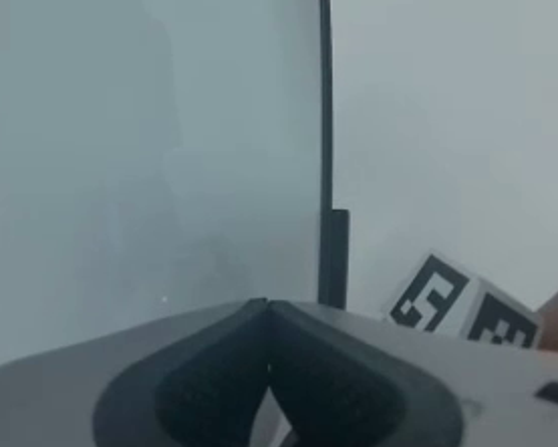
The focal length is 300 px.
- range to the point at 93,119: 90 mm
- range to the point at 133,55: 98 mm
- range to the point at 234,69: 153 mm
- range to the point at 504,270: 620 mm
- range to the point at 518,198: 600 mm
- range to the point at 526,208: 592 mm
